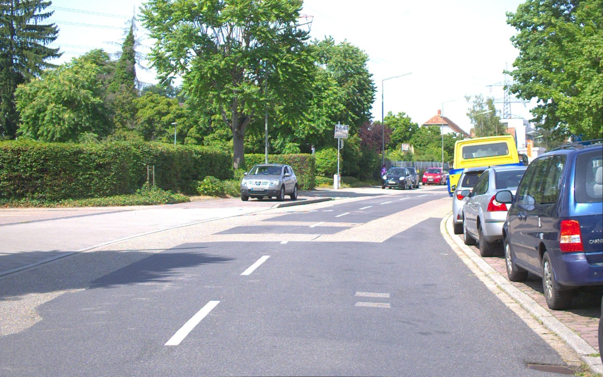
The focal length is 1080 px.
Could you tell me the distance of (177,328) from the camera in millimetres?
9643

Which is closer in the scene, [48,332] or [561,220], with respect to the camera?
[48,332]

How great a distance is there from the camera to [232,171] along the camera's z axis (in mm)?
55041

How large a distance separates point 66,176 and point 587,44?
2108cm

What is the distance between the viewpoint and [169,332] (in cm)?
935

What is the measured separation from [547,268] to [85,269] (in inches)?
263

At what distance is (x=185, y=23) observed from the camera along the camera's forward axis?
53683 mm

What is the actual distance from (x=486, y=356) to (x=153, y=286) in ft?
17.1

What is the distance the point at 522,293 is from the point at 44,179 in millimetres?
29455

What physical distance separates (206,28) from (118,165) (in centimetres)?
1372

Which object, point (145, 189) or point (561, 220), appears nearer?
point (561, 220)

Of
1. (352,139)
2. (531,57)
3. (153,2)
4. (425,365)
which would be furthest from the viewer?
(352,139)

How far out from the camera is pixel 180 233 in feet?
76.0

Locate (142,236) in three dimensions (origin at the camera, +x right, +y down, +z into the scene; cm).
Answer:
(-323, 106, 2207)

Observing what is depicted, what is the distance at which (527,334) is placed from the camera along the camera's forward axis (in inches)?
389

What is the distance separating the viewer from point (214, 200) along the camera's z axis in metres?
40.3

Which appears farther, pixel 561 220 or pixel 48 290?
pixel 48 290

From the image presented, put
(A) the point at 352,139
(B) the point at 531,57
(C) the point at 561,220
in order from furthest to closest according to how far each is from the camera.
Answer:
1. (A) the point at 352,139
2. (B) the point at 531,57
3. (C) the point at 561,220

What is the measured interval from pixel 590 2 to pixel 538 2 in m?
3.82

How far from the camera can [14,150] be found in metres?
38.8

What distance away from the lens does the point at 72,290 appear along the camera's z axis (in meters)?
13.0

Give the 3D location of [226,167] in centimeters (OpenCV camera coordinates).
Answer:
(-362, -85, 5367)

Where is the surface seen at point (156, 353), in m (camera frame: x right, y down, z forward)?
(-1.12, 1.31, 8.41)
